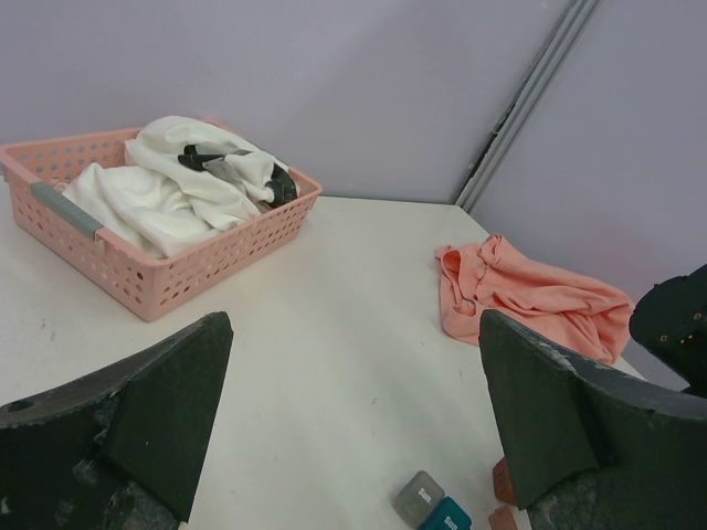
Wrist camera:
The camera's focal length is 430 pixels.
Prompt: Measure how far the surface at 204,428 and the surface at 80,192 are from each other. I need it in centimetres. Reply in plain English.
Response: 40.3 centimetres or so.

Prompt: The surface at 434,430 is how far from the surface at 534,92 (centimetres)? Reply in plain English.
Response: Around 72.3 centimetres.

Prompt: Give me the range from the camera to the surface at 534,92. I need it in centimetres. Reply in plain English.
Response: I'd estimate 86.3 centimetres.

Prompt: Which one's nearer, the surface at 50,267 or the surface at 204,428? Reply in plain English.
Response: Looks like the surface at 204,428.

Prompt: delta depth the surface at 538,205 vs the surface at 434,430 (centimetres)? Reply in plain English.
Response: Something like 44.5 centimetres.

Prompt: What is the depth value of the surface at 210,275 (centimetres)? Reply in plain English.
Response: Maybe 45.8 centimetres.

